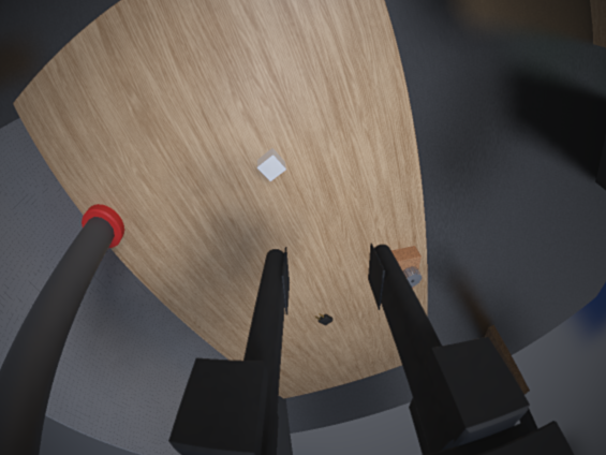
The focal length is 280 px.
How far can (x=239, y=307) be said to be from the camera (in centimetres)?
62.1

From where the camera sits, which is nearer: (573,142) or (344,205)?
(344,205)

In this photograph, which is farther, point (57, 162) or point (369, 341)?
point (369, 341)

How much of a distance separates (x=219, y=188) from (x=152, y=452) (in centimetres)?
63.7

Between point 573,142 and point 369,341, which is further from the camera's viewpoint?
point 573,142

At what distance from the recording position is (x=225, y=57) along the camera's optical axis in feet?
1.053

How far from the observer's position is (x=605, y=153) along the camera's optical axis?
1.164m

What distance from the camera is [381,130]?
0.413 m

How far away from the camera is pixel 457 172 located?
3.923 feet

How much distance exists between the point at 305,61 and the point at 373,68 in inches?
3.94

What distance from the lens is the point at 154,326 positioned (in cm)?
69.2

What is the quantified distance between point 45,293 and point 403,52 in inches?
46.53

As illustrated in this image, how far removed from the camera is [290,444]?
1326mm

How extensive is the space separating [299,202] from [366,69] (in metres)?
0.241

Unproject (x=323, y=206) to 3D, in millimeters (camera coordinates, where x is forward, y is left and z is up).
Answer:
(486, -35, 36)

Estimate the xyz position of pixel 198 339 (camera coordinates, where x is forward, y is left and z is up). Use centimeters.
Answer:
(88.0, 36.5, -38.9)

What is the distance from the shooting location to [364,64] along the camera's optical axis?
1.143 feet
